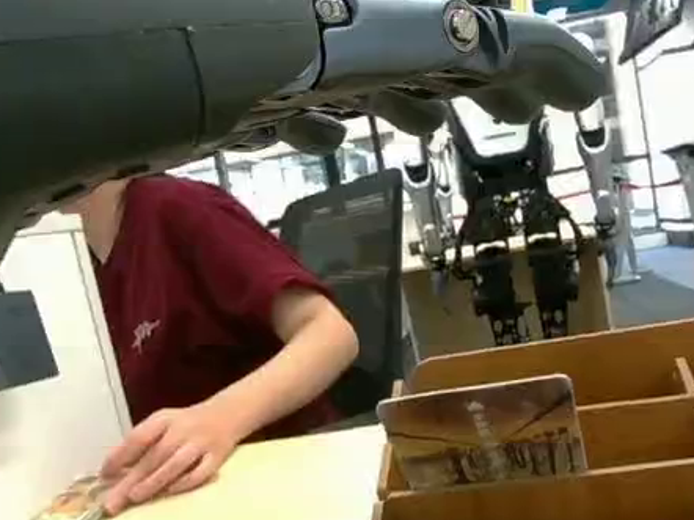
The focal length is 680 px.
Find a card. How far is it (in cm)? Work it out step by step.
Position in the image: (492, 432)
Opposite edges: (393, 448), (577, 422)
Apparent span = √((577 − 393)² + (448 − 422)²) = 186 px
True span ≈ 5.1 cm
Distance from the camera = focal length × true span / apparent span = 680 × 5.1 / 186 = 18.6 cm
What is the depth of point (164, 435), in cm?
58.4
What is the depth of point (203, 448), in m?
0.594
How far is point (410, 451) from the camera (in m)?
0.191
